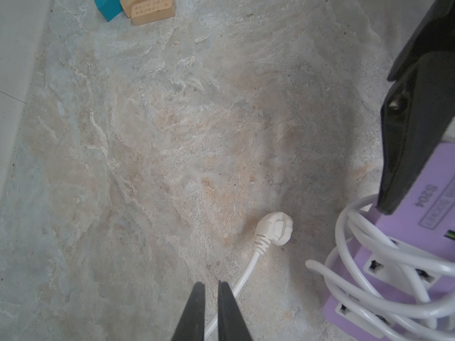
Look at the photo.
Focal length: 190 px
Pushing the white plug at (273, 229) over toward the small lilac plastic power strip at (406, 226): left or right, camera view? right
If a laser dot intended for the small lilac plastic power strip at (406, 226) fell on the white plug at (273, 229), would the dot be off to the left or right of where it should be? left
